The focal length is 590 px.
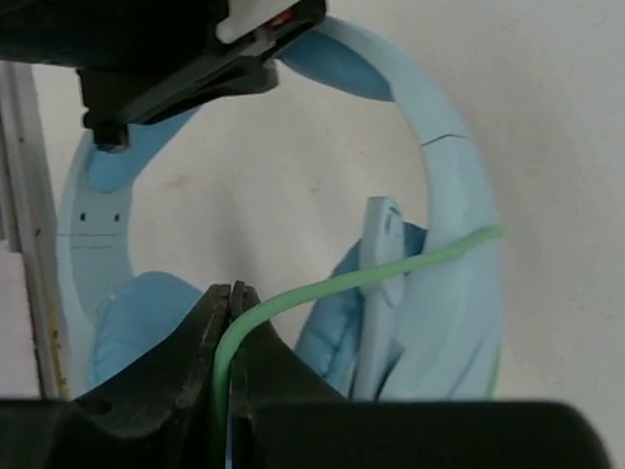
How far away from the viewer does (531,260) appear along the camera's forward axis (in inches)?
16.30

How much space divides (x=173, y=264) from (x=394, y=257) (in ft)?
0.94

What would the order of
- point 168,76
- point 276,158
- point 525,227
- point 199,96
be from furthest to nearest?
point 276,158 > point 525,227 > point 199,96 > point 168,76

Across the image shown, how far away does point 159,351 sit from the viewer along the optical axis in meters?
0.10

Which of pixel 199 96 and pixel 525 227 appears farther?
pixel 525 227

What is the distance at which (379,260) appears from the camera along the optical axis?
0.18m

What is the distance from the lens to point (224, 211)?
1.469 ft

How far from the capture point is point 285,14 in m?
0.16

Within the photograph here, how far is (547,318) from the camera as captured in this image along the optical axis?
15.87 inches

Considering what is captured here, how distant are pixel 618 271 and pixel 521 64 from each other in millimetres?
164

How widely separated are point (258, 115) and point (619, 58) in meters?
0.27

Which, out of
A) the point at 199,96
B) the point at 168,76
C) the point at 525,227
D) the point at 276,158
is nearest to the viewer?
the point at 168,76

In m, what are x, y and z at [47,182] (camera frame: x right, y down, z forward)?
(-0.220, -0.043, 0.473)

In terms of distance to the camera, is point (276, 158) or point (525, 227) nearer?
point (525, 227)

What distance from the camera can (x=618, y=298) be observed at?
0.40m

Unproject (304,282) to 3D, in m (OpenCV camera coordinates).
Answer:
(-0.006, 0.034, 0.426)

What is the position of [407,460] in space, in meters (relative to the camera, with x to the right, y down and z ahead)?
(0.005, 0.012, 0.033)

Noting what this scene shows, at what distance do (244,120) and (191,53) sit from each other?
30.5 centimetres

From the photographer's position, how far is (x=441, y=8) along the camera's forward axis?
1.553 feet

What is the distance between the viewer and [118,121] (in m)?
0.20

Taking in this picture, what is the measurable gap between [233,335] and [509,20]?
0.43m

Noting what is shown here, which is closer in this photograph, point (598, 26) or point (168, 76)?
point (168, 76)

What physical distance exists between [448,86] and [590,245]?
15.1 centimetres
